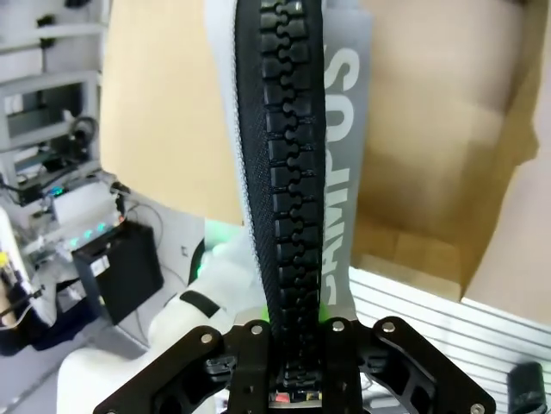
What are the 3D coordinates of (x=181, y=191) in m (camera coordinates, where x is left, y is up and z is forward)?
(0.082, 0.020, 0.265)

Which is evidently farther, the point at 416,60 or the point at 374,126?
the point at 374,126

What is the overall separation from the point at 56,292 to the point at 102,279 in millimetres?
785

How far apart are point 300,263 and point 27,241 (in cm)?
203.2

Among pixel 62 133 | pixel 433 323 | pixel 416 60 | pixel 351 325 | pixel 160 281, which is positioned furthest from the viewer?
pixel 160 281

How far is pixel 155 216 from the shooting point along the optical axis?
5.974 ft

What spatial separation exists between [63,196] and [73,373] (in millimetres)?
1734

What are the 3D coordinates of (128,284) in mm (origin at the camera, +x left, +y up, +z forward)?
(923, -443, 1786)

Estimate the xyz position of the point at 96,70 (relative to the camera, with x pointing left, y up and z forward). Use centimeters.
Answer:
(111.0, 88.9, 157.9)

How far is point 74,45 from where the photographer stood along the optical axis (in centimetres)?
162.9

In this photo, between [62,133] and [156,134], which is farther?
[62,133]

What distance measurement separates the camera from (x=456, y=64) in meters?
0.201

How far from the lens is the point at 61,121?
1686 mm

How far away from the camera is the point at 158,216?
1807 millimetres

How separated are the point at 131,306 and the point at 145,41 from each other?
196.9 centimetres

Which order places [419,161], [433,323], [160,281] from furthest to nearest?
[160,281]
[433,323]
[419,161]

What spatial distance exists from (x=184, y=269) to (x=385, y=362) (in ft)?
6.336

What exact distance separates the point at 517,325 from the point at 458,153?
0.376m

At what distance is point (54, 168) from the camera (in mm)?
1635

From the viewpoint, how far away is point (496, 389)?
1.435ft

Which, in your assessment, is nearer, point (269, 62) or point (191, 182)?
point (269, 62)

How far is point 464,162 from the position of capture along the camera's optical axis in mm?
229

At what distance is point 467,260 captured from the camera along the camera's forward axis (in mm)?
211
